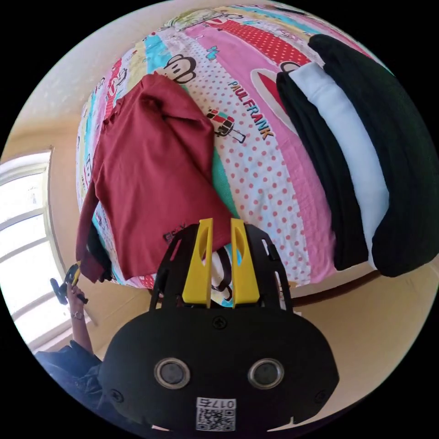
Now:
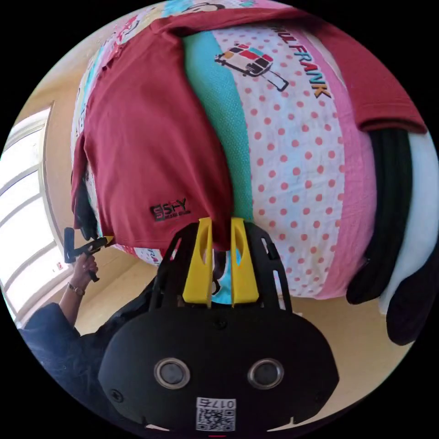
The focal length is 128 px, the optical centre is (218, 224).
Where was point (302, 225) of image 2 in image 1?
[275, 223]
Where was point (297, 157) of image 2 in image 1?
[258, 182]
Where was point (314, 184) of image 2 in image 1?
[274, 195]
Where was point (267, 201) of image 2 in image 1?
[248, 215]
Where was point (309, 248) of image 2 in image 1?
[284, 237]
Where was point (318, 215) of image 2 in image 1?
[283, 213]
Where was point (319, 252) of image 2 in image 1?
[293, 237]
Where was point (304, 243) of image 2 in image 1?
[280, 234]
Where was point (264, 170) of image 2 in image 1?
[241, 196]
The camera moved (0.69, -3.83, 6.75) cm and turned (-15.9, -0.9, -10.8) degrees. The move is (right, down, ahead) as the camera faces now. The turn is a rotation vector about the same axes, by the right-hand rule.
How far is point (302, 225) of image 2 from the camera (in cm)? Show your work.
Same point in image 1: (275, 223)
Lens distortion: too large to triangulate
Estimated depth ≈ 12.0 cm
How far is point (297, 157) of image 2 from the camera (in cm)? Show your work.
Same point in image 1: (258, 182)
Lens distortion: too large to triangulate
Estimated depth ≈ 10.1 cm
